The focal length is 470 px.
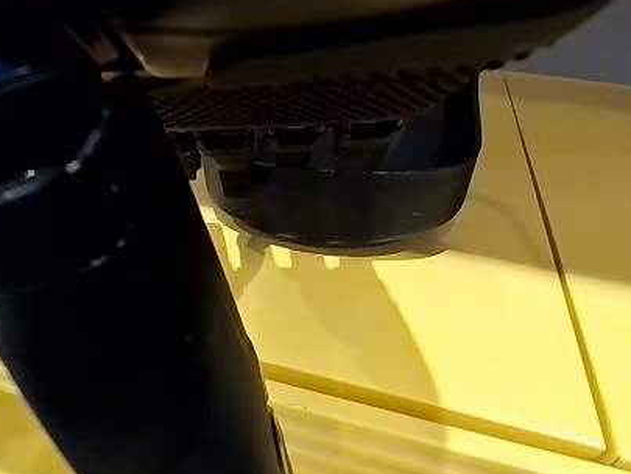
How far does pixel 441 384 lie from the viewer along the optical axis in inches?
6.70

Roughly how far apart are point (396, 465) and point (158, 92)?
0.14 m

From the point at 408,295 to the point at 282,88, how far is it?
151 mm

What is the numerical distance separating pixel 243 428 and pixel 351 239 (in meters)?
0.14

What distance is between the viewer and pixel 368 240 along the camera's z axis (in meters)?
0.22

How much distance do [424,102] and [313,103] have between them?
0.02 meters

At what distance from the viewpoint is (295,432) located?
0.521 ft

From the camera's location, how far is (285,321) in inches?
7.37

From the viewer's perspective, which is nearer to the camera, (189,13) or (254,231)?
(189,13)

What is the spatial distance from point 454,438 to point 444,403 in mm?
12

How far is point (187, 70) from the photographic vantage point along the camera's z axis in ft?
0.20

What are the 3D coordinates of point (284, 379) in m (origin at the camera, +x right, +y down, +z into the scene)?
(-0.012, 0.053, 0.170)

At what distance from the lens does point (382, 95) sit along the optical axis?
74mm

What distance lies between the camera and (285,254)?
0.21 m

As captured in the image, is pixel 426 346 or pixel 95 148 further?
pixel 426 346

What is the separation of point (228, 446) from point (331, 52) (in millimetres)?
59

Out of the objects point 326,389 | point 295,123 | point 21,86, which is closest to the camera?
point 21,86

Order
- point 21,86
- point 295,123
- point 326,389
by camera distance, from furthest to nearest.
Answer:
point 326,389 > point 295,123 > point 21,86

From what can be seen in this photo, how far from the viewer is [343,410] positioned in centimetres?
15.9

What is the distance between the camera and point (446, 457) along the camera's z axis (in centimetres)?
15.3

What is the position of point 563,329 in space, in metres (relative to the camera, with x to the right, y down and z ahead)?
(0.097, 0.038, 0.200)

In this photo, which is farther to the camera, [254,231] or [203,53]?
[254,231]

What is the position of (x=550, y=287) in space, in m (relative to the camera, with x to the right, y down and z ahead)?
(0.101, 0.023, 0.220)
